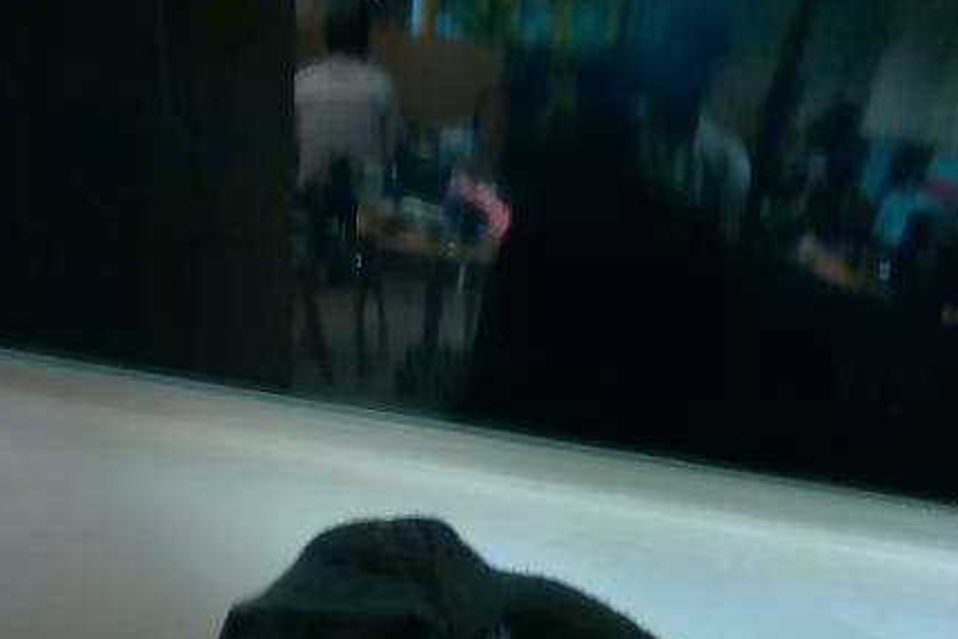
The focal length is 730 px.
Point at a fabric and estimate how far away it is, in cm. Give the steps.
Location: (348, 114)
Edges: (343, 56), (349, 156)
Apparent span = sqrt((349 - 343)**2 + (156 - 56)**2) = 100 px
Physical span ~ 5.7 cm
Depth = focal length * physical span / apparent span = 730 * 5.7 / 100 = 41.6 cm
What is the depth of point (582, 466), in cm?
46.2
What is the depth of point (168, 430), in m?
0.467
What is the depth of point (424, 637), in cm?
7.8
